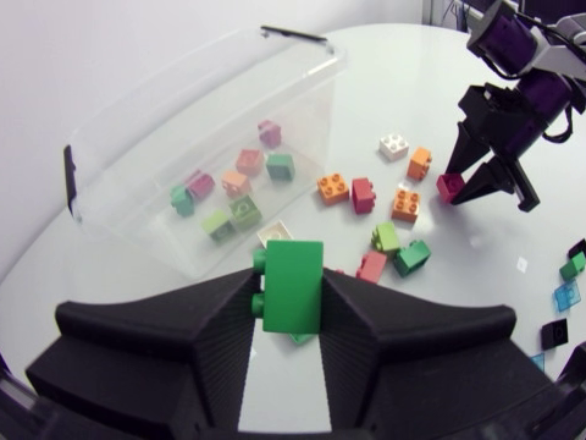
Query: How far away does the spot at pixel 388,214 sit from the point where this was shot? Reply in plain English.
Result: About 32 cm from the camera.
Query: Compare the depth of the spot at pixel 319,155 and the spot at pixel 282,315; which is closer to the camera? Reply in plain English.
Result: It's the spot at pixel 282,315.
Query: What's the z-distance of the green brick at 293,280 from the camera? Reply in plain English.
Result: Close to 10 cm.
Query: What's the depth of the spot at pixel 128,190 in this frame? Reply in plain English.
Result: Somewhere near 16 cm.
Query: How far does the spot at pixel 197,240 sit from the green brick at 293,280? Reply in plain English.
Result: It's about 19 cm.
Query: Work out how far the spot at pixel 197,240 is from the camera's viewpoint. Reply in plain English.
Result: I'd estimate 26 cm.
